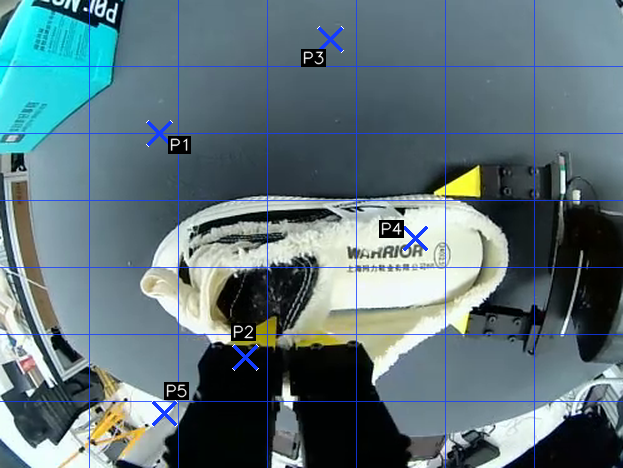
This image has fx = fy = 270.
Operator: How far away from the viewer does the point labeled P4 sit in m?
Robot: Around 0.153 m
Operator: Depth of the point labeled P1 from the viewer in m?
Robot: Around 0.212 m
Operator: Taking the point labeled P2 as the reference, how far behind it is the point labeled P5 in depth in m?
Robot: Around 1.554 m
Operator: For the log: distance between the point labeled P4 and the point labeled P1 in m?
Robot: Around 0.240 m
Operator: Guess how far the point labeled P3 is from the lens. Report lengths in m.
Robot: Around 0.166 m
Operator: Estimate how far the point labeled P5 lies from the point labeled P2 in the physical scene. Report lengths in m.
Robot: Around 2.499 m
